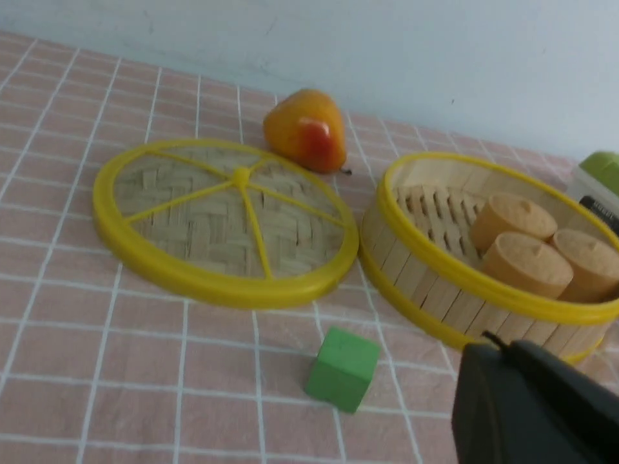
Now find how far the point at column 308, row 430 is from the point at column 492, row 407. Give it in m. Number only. 0.266
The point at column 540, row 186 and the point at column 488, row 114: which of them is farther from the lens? point at column 488, row 114
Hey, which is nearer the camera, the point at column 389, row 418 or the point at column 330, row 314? point at column 389, row 418
